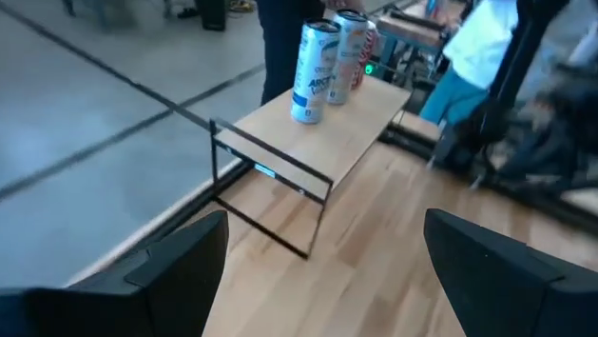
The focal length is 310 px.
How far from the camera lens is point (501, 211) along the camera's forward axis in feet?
2.14

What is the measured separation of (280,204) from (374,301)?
232 mm

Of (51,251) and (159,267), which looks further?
(51,251)

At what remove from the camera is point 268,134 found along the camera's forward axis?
48.5cm

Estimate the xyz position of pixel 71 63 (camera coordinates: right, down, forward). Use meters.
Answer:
(-1.832, -0.847, 2.467)

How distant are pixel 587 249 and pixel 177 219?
0.79 metres

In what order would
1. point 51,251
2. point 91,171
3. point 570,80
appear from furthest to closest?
point 91,171, point 51,251, point 570,80

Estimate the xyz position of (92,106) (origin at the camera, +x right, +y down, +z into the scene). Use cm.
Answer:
(-142.2, -42.9, 210.8)

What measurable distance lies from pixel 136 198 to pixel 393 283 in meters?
1.49

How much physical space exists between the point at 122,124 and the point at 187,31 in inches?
67.96

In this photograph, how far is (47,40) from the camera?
8.780 ft

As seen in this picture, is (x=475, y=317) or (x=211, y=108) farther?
(x=211, y=108)

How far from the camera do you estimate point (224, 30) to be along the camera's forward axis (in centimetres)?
346.8

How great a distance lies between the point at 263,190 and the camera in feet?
1.96

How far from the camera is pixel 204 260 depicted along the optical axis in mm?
86

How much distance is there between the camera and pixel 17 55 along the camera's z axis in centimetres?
242.0

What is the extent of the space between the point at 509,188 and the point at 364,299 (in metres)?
0.45

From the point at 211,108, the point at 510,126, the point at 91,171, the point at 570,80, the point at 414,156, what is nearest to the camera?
the point at 570,80

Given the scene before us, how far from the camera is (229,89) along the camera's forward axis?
2.57 m

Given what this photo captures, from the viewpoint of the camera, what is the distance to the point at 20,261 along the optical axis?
1266 mm

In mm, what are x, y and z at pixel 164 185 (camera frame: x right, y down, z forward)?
(-739, 92, 1690)

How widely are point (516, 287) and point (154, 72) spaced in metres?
2.92

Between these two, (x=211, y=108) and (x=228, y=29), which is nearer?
(x=211, y=108)
